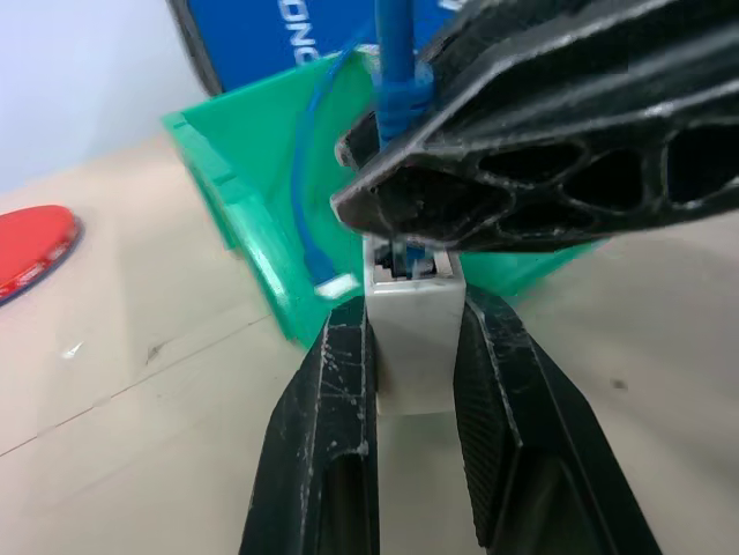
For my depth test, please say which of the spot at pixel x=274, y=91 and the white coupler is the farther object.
The spot at pixel x=274, y=91.
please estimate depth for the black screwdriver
Not in this picture.
